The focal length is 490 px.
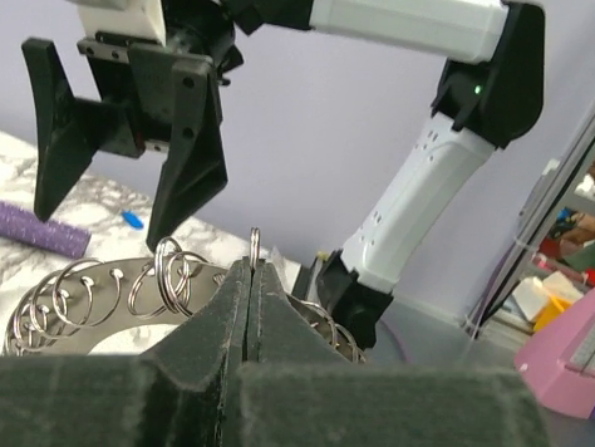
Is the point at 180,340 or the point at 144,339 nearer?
the point at 180,340

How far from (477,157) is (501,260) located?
1.324ft

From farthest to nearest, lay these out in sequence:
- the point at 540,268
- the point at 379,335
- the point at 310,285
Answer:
1. the point at 540,268
2. the point at 310,285
3. the point at 379,335

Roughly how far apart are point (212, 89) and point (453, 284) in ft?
2.25

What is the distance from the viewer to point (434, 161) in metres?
0.49

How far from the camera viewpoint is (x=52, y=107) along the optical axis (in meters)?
0.33

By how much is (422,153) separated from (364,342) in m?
0.22

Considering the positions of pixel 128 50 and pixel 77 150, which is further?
pixel 77 150

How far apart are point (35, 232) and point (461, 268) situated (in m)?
0.67

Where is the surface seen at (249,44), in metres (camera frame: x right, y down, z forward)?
(-0.079, -0.292, 0.791)

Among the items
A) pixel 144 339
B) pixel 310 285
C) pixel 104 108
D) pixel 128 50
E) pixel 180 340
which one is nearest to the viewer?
pixel 180 340

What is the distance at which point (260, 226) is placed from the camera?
0.90 meters

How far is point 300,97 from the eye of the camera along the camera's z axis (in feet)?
2.67

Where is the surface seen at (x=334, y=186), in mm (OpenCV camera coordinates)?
(64, -65, 860)

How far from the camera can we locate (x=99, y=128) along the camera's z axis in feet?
1.20

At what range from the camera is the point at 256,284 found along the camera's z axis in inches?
4.85

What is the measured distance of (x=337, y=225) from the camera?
0.89 meters

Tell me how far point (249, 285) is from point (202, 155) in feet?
0.75

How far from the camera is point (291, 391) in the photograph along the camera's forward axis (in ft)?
0.11

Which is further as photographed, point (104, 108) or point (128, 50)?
point (104, 108)

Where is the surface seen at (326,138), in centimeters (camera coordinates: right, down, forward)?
(4.9, -14.3, 83.2)

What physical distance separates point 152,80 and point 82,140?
88 millimetres

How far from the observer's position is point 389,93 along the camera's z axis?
2.593 feet
